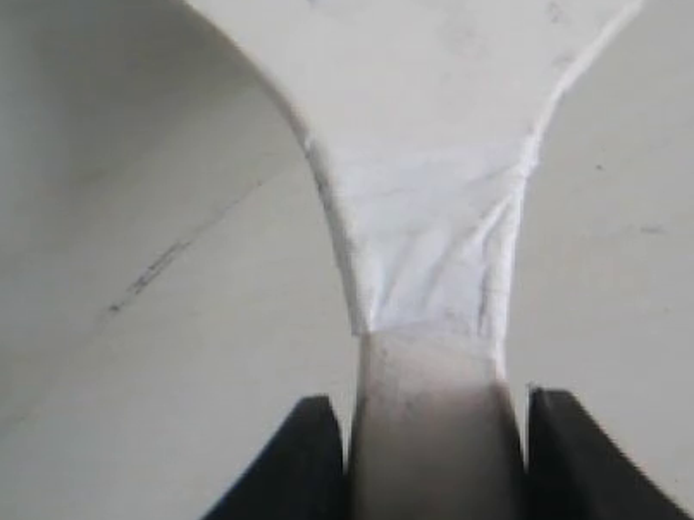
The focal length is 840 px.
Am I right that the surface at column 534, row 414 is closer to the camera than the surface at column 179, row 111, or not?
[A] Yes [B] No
[A] Yes
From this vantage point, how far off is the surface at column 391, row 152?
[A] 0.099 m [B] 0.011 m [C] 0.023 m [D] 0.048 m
[A] 0.099 m
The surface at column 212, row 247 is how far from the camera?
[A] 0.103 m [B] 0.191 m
[B] 0.191 m
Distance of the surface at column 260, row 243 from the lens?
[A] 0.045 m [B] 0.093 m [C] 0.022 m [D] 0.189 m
[D] 0.189 m
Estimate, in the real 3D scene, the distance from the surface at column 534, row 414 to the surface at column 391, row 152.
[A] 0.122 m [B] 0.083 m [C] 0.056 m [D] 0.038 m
[D] 0.038 m
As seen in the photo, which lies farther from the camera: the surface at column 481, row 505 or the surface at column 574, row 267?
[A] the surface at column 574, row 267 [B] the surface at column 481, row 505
[A] the surface at column 574, row 267
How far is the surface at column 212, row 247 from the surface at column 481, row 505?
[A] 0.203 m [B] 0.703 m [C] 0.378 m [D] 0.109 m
[D] 0.109 m
